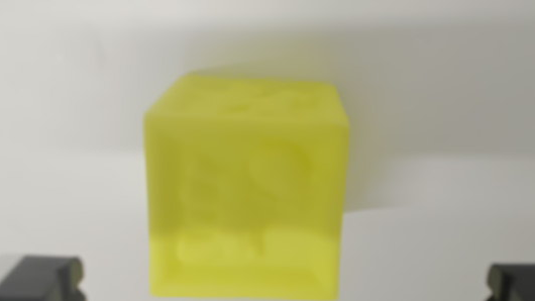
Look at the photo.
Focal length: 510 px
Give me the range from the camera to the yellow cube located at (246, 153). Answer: That's 13.9 centimeters.
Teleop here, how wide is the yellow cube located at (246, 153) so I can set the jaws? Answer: 5.4 centimeters wide.
